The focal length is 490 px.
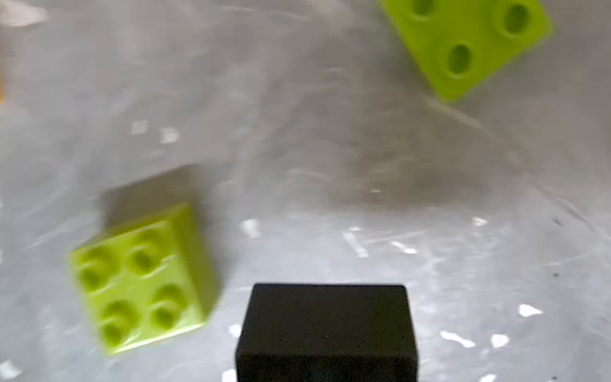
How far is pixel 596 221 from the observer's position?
14.4 cm

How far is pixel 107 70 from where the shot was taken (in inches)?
5.85

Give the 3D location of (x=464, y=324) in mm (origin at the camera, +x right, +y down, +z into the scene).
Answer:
(50, 38, 157)

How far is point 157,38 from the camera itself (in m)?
0.144

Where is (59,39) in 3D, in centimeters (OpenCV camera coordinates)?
(-7.5, -4.4, 14.8)

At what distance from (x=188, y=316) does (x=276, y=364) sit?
0.219 feet

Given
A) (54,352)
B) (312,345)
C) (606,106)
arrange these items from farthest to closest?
(54,352) → (606,106) → (312,345)

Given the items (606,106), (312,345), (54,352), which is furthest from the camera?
(54,352)

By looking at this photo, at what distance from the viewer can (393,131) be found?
0.472 feet

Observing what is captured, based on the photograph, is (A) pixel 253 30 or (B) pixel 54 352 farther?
(B) pixel 54 352

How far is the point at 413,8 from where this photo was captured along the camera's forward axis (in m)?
0.115

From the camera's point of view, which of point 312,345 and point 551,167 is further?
point 551,167

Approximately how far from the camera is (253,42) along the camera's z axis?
0.142 meters

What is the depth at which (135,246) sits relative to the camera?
0.138 metres

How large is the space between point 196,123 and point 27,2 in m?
0.062

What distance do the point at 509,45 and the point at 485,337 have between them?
0.284 feet

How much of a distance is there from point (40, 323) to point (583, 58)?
0.619ft

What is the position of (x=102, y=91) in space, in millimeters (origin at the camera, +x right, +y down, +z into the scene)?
(-62, -29, 150)

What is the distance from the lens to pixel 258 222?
0.155m

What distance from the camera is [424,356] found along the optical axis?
0.528 ft

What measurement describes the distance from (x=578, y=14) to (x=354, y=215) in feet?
0.275

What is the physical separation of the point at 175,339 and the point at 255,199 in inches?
2.09

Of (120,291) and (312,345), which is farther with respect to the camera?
(120,291)
